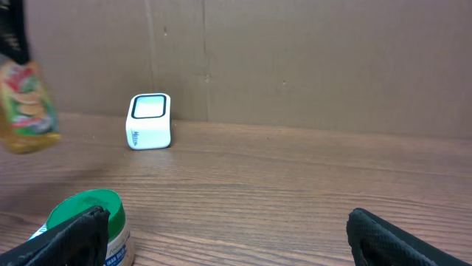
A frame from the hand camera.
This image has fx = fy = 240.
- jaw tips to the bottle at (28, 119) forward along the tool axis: 8 in.
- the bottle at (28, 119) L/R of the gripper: Left.
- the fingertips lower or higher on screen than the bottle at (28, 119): Lower.
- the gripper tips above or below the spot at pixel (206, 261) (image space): Above.
